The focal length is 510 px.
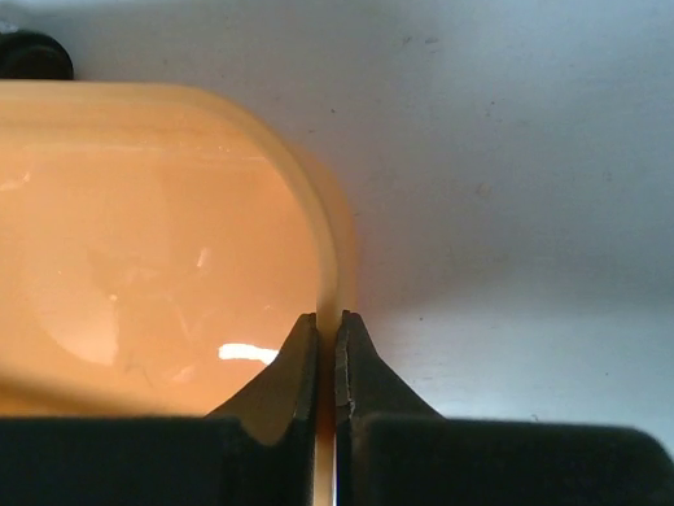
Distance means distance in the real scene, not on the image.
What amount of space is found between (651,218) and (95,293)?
224 mm

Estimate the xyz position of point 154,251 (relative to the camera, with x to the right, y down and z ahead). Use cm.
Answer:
(-7.8, -0.1, 21.6)

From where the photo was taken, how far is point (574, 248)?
0.577 ft

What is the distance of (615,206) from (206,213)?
0.490ft

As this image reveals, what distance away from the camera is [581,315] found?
17.8 cm

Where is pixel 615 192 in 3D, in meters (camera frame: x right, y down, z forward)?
(0.093, -0.020, 0.170)

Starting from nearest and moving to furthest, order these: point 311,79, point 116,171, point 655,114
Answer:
point 655,114 < point 311,79 < point 116,171

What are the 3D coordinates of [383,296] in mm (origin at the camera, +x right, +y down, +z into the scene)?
(18, 17, 196)

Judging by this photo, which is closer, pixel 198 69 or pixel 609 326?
pixel 609 326

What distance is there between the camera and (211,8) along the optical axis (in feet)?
0.654

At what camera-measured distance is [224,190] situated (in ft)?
0.658

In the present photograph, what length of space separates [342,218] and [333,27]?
0.229 ft

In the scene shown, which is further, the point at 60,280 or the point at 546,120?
the point at 60,280

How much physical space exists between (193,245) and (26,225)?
0.089 m

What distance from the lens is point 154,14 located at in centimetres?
20.6

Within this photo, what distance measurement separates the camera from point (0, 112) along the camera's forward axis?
0.209 meters

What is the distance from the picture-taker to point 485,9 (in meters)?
0.174

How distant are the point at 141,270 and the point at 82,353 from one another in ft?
0.183

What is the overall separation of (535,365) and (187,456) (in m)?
0.175

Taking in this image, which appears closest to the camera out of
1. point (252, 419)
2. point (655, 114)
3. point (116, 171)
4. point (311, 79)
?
point (252, 419)

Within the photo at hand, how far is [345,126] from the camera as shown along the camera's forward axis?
0.191m

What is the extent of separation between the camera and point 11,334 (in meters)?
0.246

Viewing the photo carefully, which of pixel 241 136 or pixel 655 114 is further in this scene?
pixel 241 136
